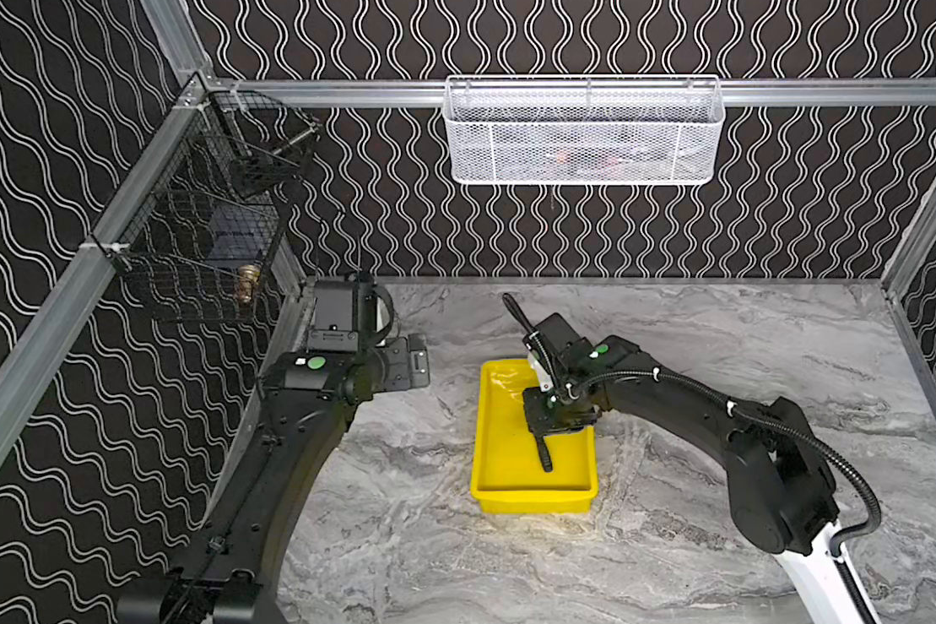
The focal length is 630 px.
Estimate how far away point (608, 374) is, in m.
0.698
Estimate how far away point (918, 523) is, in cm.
92.2
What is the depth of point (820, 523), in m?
0.626
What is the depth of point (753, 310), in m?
1.184
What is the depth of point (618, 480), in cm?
96.5
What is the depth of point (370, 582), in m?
0.872
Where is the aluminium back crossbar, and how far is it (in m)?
(271, 93), 0.938 m
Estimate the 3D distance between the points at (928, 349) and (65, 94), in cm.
133.8
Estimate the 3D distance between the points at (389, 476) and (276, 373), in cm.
43.9
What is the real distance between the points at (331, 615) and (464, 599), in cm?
17.8
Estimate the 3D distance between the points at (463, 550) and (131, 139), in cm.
70.2
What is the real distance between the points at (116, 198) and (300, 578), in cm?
54.2
